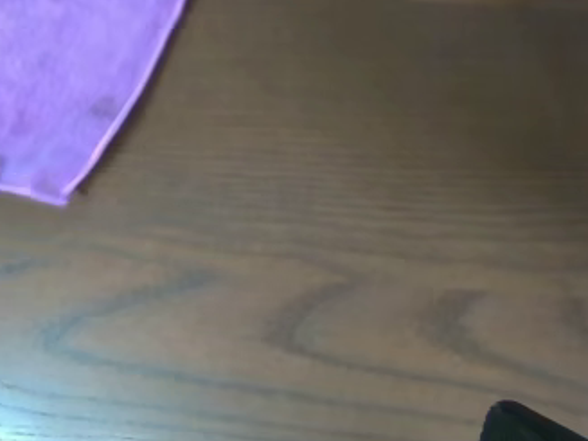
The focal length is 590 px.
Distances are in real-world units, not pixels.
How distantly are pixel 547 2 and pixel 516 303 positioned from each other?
188mm

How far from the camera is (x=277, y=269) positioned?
352mm

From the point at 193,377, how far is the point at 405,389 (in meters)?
0.124

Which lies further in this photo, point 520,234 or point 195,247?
point 520,234

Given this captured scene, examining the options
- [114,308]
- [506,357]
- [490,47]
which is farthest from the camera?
[490,47]

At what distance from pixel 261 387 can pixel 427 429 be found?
9.8 centimetres

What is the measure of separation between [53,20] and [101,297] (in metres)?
0.179

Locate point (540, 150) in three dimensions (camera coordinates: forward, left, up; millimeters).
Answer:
(381, -146, 42)

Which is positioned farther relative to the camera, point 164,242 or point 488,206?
point 488,206

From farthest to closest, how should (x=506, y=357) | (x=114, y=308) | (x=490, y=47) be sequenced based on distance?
(x=490, y=47) > (x=506, y=357) > (x=114, y=308)

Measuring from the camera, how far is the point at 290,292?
1.151 feet

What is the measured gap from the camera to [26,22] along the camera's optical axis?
0.352 m

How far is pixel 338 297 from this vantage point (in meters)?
0.354

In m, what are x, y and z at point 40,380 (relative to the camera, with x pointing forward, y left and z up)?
(0.325, 0.150, -0.095)

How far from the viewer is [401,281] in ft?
1.181

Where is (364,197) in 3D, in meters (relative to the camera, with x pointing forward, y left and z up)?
(0.364, -0.040, 0.014)

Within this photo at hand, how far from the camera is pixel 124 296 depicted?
0.338 metres

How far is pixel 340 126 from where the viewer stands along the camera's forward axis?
1.209ft

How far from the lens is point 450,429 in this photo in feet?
1.153

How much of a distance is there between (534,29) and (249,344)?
0.263 meters

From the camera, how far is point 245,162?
35.8 centimetres

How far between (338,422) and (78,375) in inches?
6.12

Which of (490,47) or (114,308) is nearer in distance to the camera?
(114,308)
